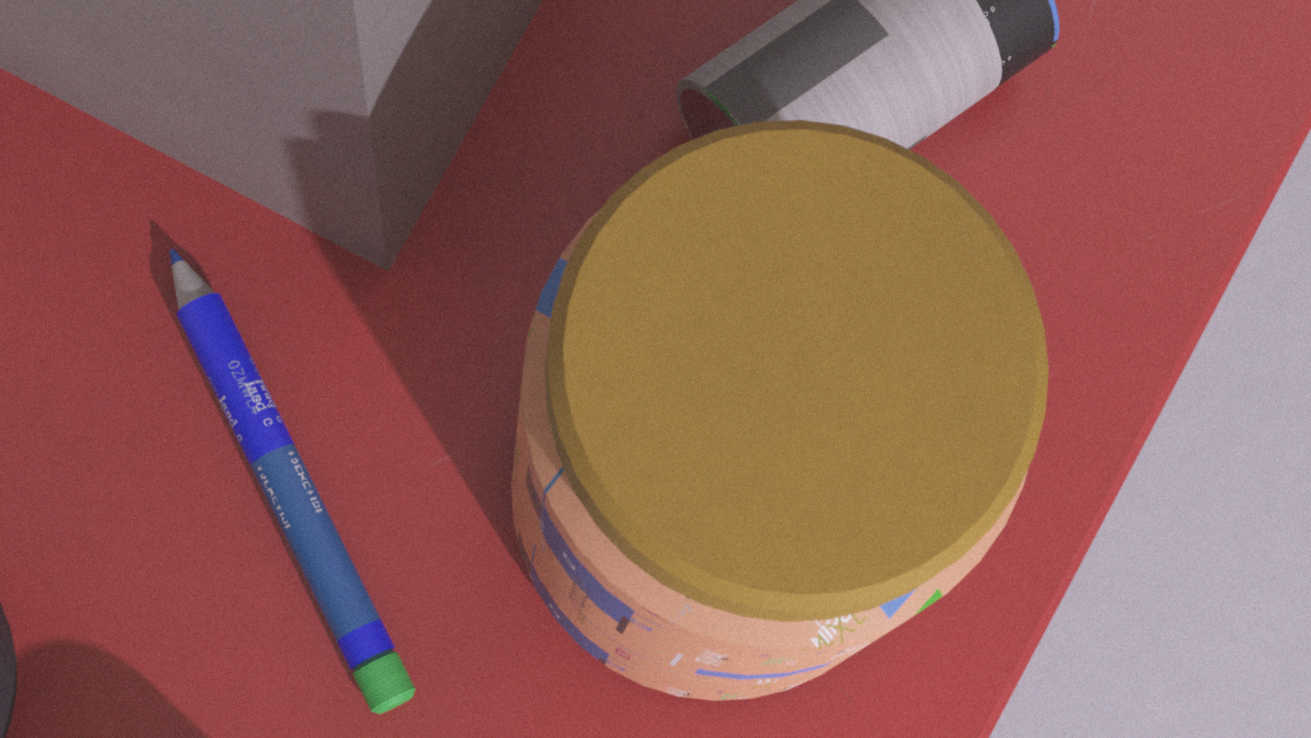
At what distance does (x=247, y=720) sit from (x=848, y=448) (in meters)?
0.14

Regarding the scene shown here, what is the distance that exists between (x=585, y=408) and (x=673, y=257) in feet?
0.08

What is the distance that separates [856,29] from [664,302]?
4.39 inches

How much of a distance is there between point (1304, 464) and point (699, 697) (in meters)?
0.75

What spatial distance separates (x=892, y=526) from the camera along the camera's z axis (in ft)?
0.99

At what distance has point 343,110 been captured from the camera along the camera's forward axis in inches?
13.32

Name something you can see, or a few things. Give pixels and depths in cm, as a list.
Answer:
- battery (869, 65): 39.9 cm

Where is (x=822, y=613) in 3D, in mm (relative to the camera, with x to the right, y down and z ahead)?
(22, 32, 304)

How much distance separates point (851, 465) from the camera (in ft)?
0.99

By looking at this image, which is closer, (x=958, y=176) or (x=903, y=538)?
(x=903, y=538)

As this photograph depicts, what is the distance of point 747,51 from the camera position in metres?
0.40

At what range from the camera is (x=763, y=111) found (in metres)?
0.40

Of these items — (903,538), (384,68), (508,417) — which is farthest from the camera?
(508,417)

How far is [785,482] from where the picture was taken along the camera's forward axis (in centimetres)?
30.1

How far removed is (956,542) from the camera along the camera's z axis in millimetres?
302

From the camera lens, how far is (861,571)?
300 millimetres

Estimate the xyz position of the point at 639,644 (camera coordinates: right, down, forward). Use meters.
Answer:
(-0.002, 0.042, 0.353)

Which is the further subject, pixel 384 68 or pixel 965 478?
pixel 384 68
